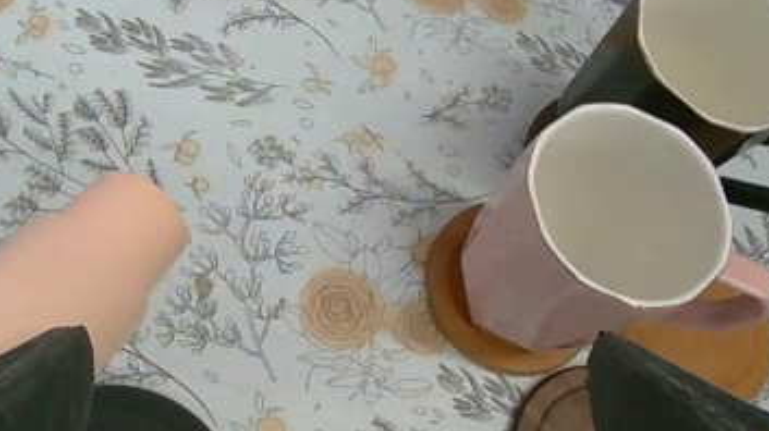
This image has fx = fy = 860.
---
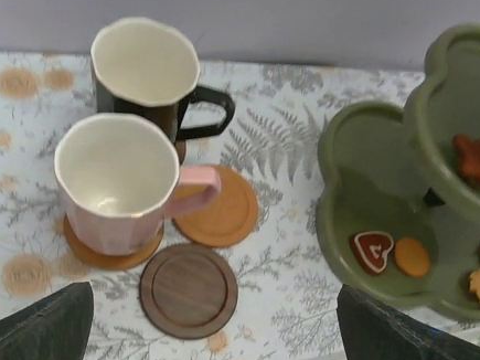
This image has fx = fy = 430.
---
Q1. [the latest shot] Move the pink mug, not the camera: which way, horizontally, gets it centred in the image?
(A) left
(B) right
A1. B

